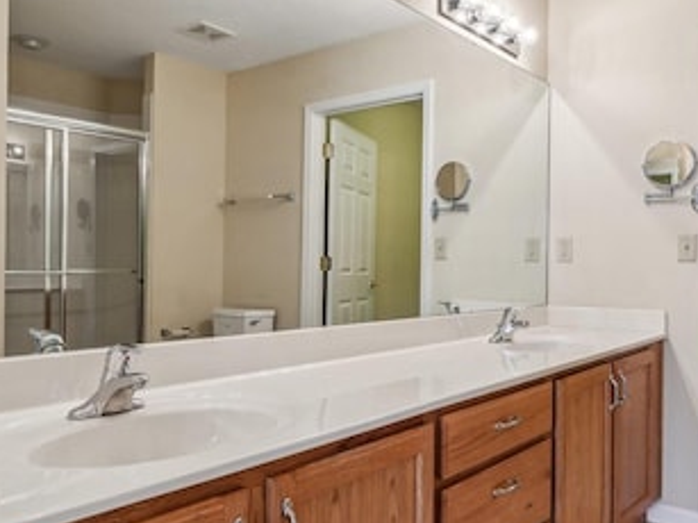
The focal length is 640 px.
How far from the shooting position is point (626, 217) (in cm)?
260

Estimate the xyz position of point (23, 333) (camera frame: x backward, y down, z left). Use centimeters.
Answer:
(-126, 14, 61)

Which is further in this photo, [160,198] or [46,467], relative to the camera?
[160,198]

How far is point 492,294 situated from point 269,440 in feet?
5.56

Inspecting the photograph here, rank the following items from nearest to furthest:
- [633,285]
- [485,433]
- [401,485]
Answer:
[401,485] → [485,433] → [633,285]

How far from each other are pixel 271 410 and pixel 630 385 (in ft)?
4.88

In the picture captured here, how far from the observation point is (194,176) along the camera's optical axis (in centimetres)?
158

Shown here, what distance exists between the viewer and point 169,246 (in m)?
1.53

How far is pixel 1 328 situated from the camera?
1229 mm

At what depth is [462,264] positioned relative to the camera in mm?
2423

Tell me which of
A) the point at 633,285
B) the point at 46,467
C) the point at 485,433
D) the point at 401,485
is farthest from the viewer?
the point at 633,285

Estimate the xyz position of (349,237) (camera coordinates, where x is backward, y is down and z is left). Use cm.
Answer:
(-200, -7, -1)

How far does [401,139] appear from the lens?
2.17 meters

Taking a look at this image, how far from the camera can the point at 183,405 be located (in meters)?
1.30

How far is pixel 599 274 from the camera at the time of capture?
2.68 meters

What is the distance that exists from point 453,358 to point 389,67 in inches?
37.8

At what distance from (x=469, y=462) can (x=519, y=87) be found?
180 cm

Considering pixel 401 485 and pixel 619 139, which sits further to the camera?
pixel 619 139

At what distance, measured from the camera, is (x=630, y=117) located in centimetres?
260

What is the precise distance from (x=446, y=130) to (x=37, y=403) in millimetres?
1630

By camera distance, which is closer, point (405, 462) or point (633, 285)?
point (405, 462)

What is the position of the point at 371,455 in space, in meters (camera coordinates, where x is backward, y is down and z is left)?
(-1.16, 0.36, -0.05)

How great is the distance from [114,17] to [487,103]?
5.02 ft
